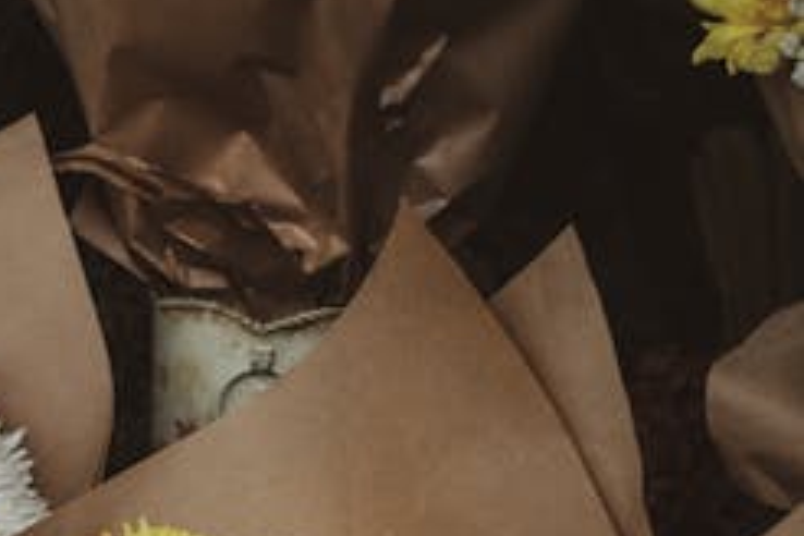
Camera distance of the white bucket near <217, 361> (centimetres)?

About 191 centimetres

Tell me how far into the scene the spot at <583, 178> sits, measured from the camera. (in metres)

About 2.15 metres

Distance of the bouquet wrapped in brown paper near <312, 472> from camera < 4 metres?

Yes

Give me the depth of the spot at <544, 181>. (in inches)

About 84 inches

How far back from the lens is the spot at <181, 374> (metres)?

About 1.94 metres

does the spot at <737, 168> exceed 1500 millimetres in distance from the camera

Yes

